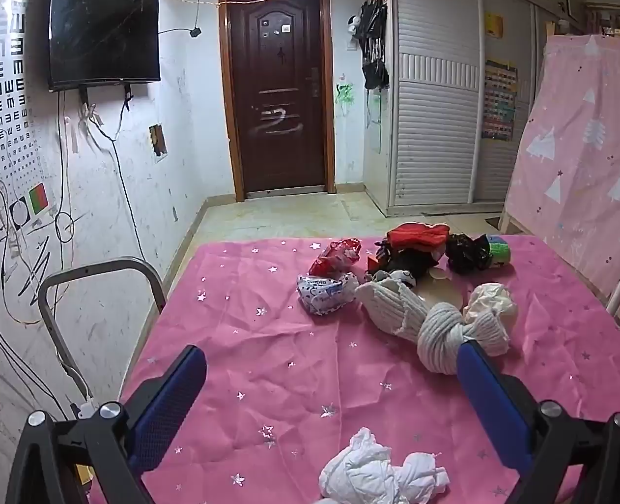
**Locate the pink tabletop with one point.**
(254, 370)

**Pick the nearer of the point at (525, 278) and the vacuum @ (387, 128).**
I can't see the vacuum here.

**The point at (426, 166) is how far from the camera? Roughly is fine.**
about 2.0 m

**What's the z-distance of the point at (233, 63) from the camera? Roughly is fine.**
about 2.1 m

